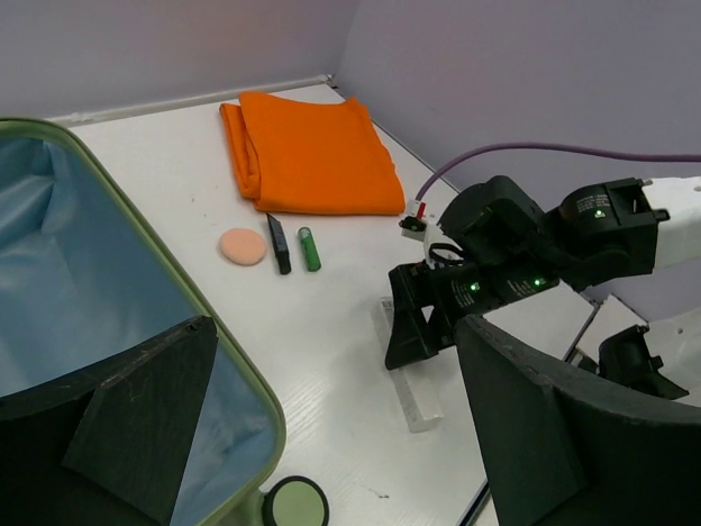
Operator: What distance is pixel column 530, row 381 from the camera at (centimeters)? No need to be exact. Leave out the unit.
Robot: 9
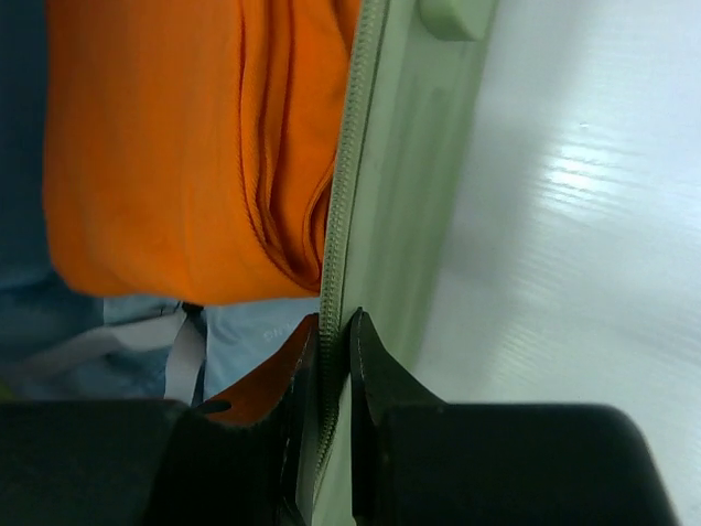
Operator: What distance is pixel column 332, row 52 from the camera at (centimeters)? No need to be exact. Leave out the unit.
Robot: 20
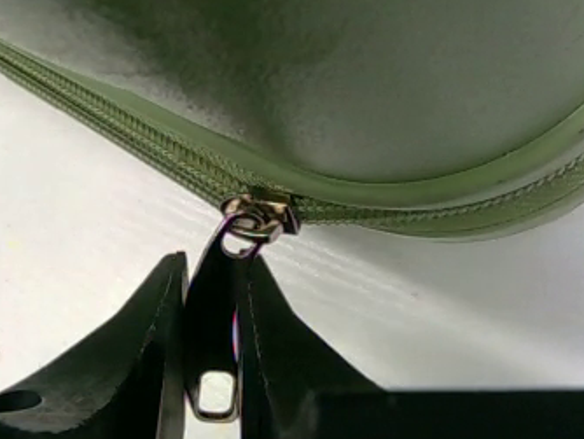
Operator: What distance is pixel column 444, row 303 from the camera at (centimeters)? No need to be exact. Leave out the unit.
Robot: 24
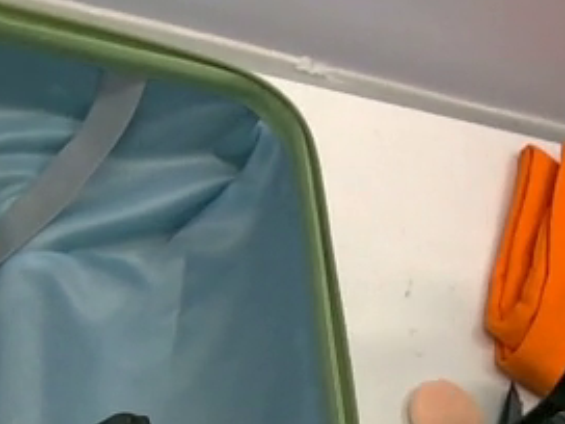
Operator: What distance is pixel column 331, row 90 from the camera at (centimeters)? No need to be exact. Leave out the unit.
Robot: 72
